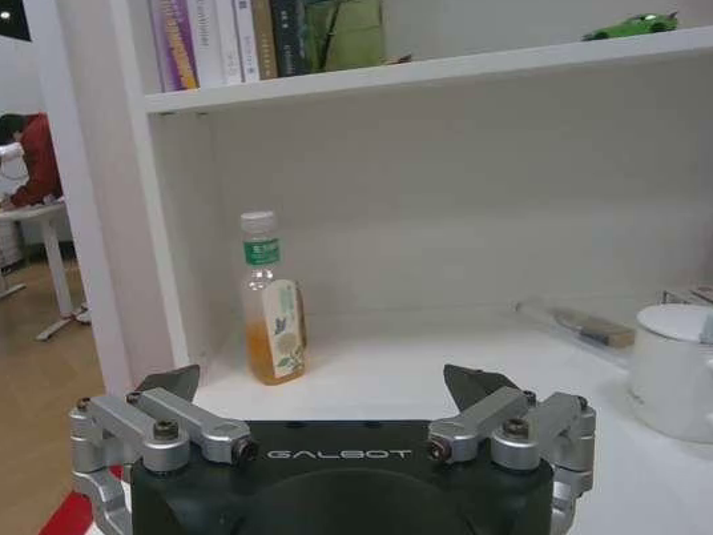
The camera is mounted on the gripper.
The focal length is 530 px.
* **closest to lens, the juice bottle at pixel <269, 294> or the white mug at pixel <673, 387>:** The white mug
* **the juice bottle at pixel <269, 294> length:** 8.1 in
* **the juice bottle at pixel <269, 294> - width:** 2.7 in
